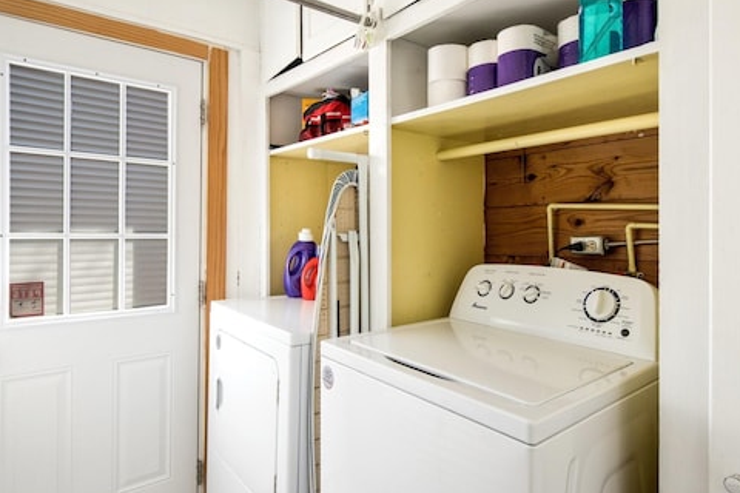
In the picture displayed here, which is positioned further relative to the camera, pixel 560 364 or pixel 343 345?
pixel 343 345

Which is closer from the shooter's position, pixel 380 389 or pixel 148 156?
pixel 380 389

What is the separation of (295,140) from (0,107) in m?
1.15

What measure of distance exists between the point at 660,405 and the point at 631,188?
2.49 ft

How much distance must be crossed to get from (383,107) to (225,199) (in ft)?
3.50

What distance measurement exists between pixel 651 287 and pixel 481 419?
65 centimetres

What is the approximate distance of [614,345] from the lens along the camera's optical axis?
1.15 meters

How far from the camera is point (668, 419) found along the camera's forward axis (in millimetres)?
904

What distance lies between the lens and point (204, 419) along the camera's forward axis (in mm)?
2221

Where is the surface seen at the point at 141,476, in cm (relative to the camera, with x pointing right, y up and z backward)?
(-100, -101, -208)

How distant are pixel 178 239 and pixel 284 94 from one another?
867 millimetres

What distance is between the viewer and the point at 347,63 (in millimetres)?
1740

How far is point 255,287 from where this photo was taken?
232 cm

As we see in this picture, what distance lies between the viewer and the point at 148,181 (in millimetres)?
2052

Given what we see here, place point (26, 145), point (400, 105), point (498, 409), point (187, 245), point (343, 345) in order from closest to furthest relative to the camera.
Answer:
1. point (498, 409)
2. point (343, 345)
3. point (400, 105)
4. point (26, 145)
5. point (187, 245)

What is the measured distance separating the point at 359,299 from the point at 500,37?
920 mm

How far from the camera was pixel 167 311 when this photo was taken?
2.13 metres

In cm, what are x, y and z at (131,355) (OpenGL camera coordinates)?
(-103, -47, -205)

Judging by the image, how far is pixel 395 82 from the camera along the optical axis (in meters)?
1.51

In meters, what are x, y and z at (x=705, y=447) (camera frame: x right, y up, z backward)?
(0.64, -0.38, -0.85)

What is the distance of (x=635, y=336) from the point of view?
1.12m

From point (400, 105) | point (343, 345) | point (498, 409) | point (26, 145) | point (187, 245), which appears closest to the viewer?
point (498, 409)
